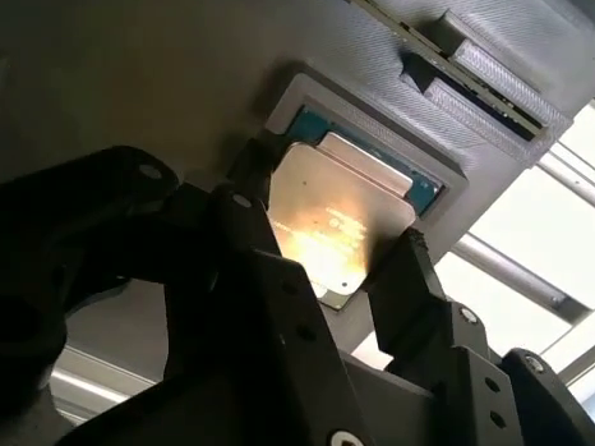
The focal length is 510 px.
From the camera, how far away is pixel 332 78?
13.8 centimetres

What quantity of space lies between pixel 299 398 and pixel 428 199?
92 mm

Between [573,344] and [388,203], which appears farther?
[573,344]

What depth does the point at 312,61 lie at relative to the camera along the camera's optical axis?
13.5cm

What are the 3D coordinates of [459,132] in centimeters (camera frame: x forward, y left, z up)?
(14.4, -4.6, 2.6)

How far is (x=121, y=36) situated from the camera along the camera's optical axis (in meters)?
0.132

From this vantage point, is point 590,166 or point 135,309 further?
point 135,309

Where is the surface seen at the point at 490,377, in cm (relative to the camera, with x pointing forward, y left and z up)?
(9.3, -3.6, -2.9)

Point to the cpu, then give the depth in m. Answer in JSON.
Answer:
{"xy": [338, 225], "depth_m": 0.144}

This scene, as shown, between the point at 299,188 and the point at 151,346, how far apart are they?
0.305ft

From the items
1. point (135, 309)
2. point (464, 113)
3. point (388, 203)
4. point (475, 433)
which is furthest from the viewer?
point (135, 309)

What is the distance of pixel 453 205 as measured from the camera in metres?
0.155

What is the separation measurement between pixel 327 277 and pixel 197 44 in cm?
7.5

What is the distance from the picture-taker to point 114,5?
0.129 meters

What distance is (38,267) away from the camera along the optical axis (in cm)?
7.3

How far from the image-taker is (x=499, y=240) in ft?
0.568

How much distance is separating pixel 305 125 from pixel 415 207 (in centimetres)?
4.0

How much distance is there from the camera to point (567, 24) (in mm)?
129
